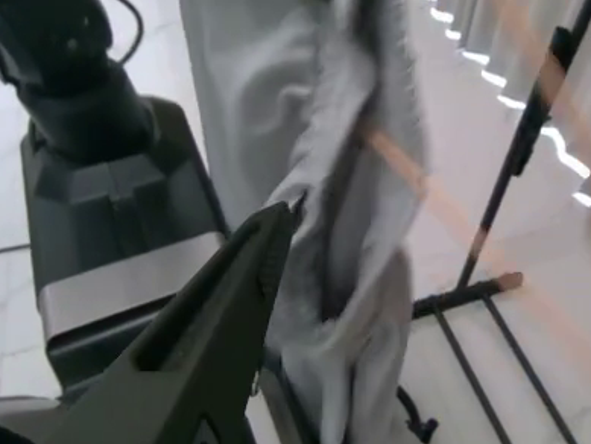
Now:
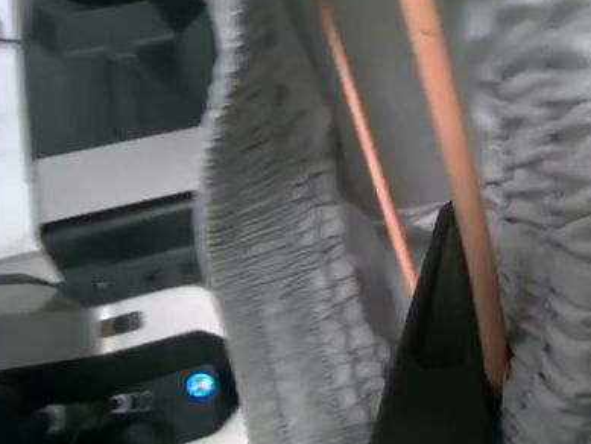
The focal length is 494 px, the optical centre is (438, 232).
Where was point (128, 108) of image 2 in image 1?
[128, 234]
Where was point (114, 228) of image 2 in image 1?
[120, 332]
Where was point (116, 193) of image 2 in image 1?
[122, 300]
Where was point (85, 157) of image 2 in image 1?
[91, 276]
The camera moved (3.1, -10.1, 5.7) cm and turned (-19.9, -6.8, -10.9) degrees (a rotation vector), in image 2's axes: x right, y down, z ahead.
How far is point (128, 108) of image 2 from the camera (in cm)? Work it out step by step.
Match in image 1: (128, 234)
Lens distortion: small
Corrected for the turn = (128, 234) rotated by (19.9, 6.8, 10.9) degrees = (205, 6)
Parallax in y = 6 - 108 = -102 px
Pixels from centre = 6 - 232 = -226 px
Depth = (focal length * move down - pixels from centre * move ahead) / parallax = (494 * (-10.1) - (-226) * 5.7) / (-102) = (-4989.4 - (-1288.2)) / (-102) = -3701.2 / (-102) = 36.3 cm
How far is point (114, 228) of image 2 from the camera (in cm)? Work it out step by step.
Match in image 1: (120, 332)
Lens distortion: small
Corrected for the turn = (120, 332) rotated by (19.9, 6.8, 10.9) degrees = (198, 105)
Parallax in y = 105 - 228 = -123 px
Pixels from centre = 105 - 232 = -127 px
Depth = (focal length * move down - pixels from centre * move ahead) / parallax = (494 * (-10.1) - (-127) * 5.7) / (-123) = (-4989.4 - (-723.9)) / (-123) = -4265.5 / (-123) = 34.7 cm
